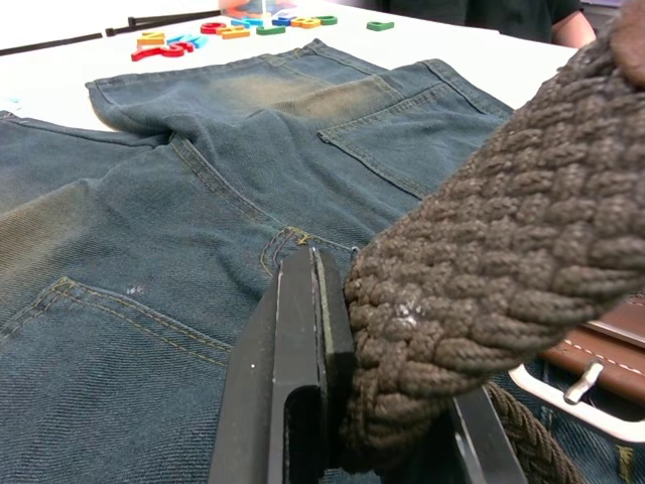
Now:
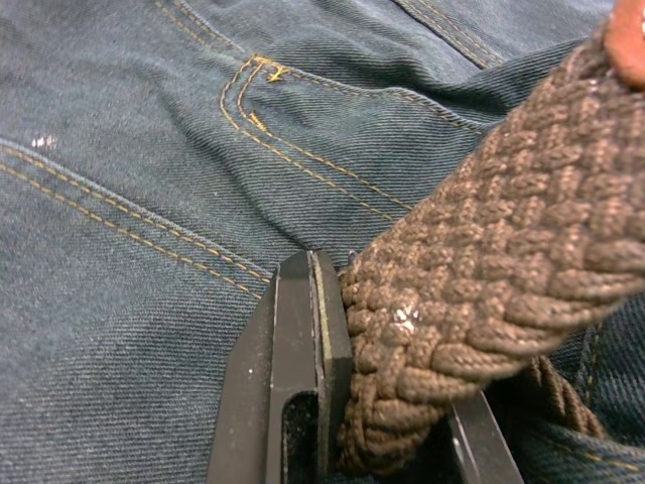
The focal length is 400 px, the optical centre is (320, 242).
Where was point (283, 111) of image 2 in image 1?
hidden
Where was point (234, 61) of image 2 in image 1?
[272, 229]
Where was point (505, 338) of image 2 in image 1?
moved
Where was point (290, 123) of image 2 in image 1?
hidden
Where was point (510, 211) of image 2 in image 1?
moved
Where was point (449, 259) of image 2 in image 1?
moved
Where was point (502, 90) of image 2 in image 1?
hidden
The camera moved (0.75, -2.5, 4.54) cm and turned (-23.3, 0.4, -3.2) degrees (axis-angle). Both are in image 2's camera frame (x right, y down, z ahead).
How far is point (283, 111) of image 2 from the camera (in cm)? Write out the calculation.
In image 1: hidden, so can't triangulate
Depth ≈ 11.6 cm
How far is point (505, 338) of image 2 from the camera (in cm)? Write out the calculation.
In image 1: it moved, so can't triangulate
Depth ≈ 5.0 cm
